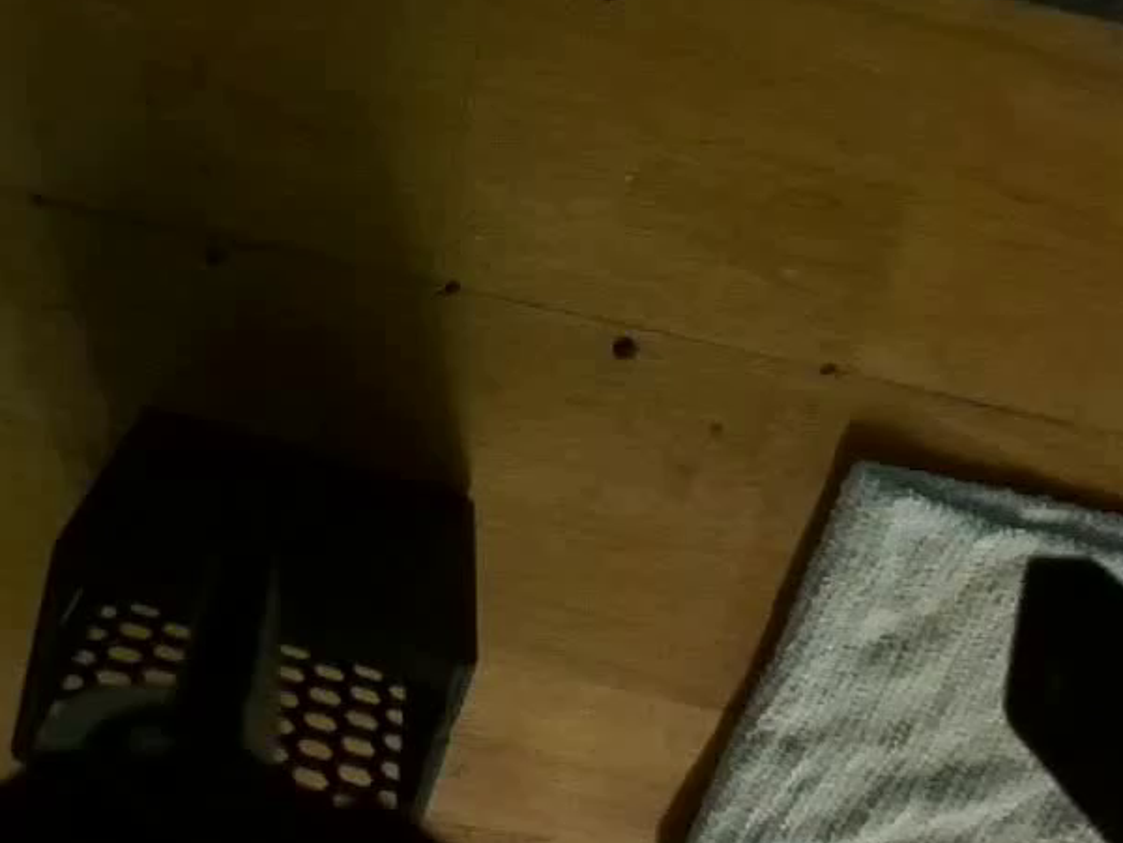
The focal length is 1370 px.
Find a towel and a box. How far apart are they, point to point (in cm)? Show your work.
Towel: at (873, 724), depth ≈ 56.9 cm
Box: at (360, 538), depth ≈ 48.7 cm
Gap across the image ≈ 22.7 cm
Depth gap = 56.9 - 48.7 = 8.2 cm
Distance = √(gap across the image² + depth gap²) = √(22.7² + 8.2²) = 24.1 cm
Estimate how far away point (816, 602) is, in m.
0.55
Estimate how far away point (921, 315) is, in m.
0.51
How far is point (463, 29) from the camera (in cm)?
48.3
